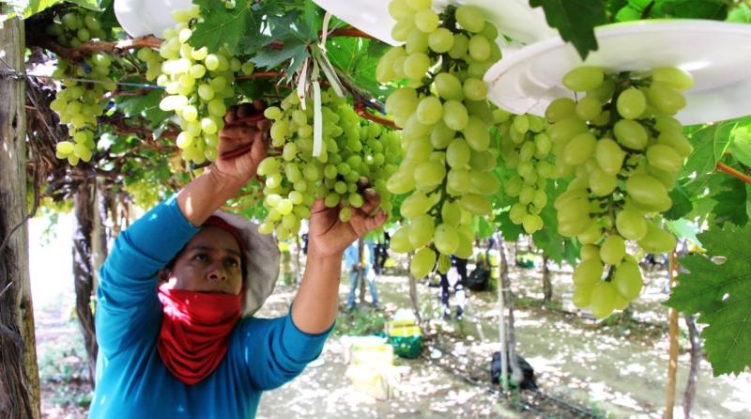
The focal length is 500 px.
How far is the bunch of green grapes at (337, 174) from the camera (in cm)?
100.0
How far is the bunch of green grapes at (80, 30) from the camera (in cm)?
134.7
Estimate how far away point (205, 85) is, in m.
0.961
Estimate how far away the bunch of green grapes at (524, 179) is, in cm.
78.3
